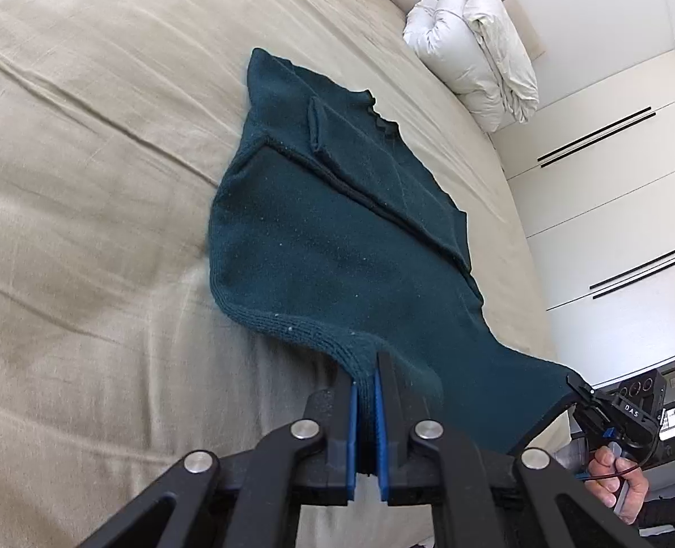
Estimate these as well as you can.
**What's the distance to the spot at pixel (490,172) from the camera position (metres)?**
1.198

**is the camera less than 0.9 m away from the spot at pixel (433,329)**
yes

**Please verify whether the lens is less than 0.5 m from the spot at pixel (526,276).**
no

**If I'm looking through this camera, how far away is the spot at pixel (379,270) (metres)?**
0.381

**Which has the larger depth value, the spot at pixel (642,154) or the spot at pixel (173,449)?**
spot at pixel (642,154)

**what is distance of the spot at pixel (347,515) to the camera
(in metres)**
0.232

